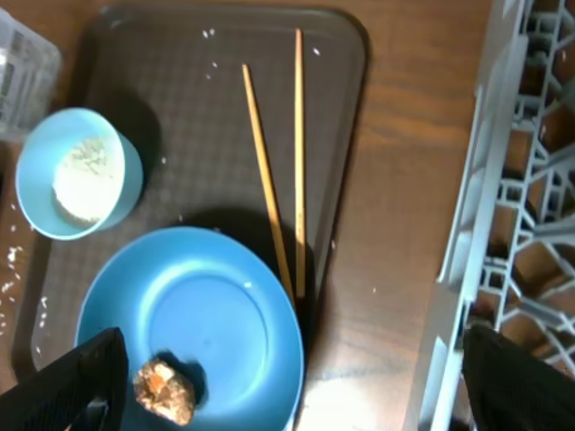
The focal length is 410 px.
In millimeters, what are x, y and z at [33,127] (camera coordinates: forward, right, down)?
(430, -265, -91)

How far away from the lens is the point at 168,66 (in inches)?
16.05

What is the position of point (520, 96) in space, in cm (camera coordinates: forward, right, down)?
(30.4, 17.8, -9.1)

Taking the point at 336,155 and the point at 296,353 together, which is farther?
the point at 336,155

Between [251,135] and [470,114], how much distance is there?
190mm

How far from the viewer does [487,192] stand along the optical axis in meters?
0.23

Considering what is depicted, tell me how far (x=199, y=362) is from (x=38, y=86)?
1.059ft

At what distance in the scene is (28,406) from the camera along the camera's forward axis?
0.213 ft

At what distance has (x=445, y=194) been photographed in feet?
1.09

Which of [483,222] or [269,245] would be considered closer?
[483,222]

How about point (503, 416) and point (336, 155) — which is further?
point (336, 155)

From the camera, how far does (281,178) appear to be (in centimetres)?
36.5

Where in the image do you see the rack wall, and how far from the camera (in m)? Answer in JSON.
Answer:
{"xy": [467, 240], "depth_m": 0.254}

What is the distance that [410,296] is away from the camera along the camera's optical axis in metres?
0.33

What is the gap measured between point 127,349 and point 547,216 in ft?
1.22

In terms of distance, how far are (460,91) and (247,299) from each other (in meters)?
0.25

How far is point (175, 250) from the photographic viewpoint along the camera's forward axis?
359 millimetres

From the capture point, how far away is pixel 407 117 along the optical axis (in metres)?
0.34
